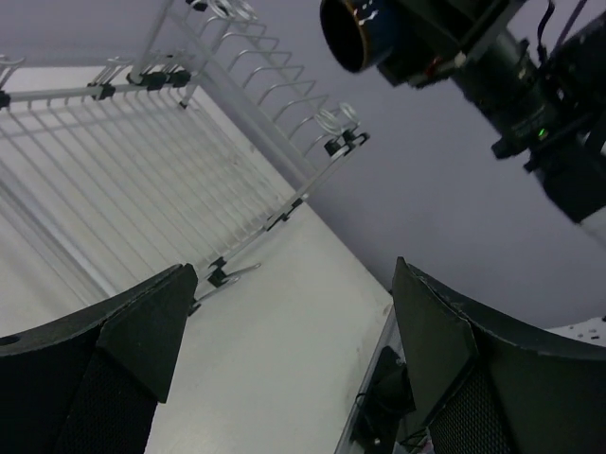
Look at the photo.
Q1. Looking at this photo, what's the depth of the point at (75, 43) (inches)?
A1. 24.2 in from the camera.

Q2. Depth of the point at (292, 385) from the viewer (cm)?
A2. About 51.8 cm from the camera.

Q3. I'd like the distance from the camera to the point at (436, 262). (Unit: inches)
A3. I'd estimate 31.8 in.

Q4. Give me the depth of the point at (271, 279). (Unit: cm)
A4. It's about 61.3 cm away.

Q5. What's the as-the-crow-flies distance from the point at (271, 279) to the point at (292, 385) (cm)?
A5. About 17.1 cm apart.

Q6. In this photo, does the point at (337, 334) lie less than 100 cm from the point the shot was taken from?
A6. Yep

